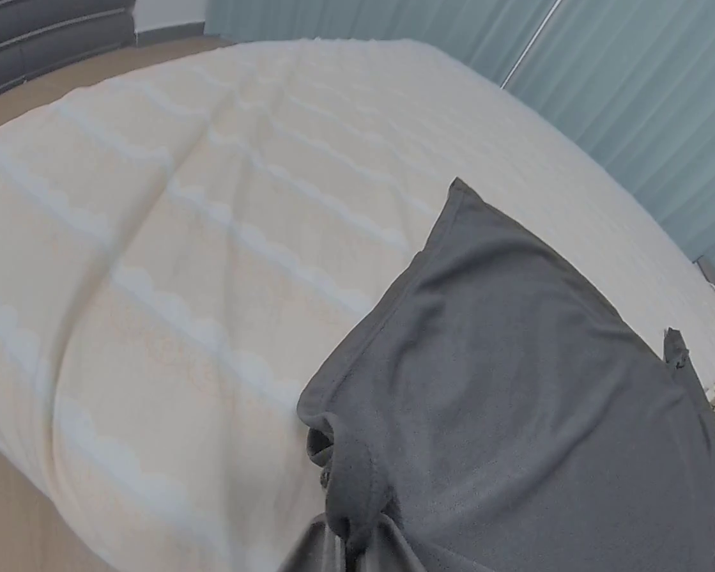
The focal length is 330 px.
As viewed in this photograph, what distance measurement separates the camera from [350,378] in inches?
7.10

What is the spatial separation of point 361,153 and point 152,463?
0.335 m

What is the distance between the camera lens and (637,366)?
1.051 ft

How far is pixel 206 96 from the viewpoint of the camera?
314 mm

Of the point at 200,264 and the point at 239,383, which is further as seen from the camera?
the point at 200,264

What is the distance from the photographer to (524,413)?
0.687 feet

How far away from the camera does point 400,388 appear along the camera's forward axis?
18.7cm

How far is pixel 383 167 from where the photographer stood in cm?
34.7

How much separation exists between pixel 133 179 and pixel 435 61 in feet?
3.351

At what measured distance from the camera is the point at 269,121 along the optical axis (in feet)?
1.090

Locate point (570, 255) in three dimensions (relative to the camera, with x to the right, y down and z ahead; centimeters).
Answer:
(28.7, -4.9, 40.9)

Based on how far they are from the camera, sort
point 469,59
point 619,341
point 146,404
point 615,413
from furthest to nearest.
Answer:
point 469,59 → point 619,341 → point 615,413 → point 146,404

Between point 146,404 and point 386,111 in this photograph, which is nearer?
point 146,404

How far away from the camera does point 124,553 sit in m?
0.101

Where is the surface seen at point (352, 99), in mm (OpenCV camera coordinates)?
(-6, -267, 452)

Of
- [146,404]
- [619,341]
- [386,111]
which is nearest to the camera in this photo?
[146,404]

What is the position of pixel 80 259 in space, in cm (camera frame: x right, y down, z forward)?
(-15.9, -2.2, 15.8)

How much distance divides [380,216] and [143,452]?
0.796 ft

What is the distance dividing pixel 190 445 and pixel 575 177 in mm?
892

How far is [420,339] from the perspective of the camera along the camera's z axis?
0.694 ft

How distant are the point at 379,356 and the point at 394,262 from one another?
0.088m

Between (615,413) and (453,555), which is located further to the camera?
(615,413)

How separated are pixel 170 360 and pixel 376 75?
0.619 meters
